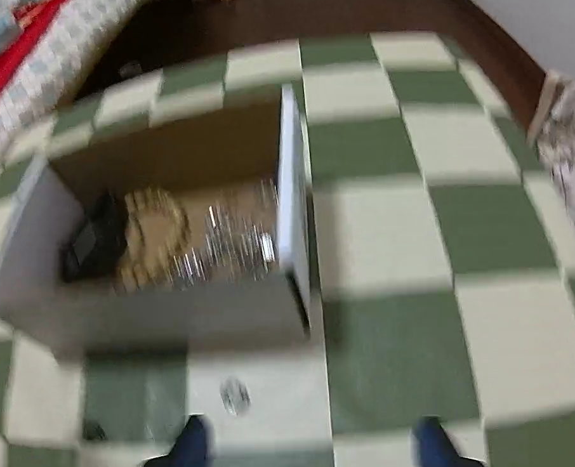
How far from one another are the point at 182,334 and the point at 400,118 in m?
0.230

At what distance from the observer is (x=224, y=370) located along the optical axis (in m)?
0.200

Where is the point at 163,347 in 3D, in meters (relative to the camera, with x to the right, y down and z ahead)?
(-0.073, 0.064, 0.214)

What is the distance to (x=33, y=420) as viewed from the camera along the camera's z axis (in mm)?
199

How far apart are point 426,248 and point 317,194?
8.0 centimetres

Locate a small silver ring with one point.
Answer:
[234,393]

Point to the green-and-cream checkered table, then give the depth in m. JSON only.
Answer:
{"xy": [442, 247], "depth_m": 0.223}

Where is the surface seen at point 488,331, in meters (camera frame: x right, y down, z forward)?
(0.109, 0.049, 0.187)

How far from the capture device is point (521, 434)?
15.1 centimetres

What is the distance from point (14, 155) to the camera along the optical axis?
410 mm

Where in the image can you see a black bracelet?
[93,240]

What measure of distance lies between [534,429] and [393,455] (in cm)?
7.7

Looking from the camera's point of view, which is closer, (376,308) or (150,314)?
(150,314)

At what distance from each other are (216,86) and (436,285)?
0.947ft

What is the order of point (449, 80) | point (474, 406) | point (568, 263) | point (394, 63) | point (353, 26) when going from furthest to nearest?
point (353, 26)
point (394, 63)
point (449, 80)
point (568, 263)
point (474, 406)

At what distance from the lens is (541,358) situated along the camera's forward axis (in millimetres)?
172

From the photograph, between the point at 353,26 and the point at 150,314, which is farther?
the point at 353,26

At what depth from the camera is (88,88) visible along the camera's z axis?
147.4cm

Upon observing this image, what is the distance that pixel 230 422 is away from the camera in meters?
0.182

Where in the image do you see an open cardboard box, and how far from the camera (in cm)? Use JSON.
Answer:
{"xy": [163, 151], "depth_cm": 25.1}

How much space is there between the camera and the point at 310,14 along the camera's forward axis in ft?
4.969
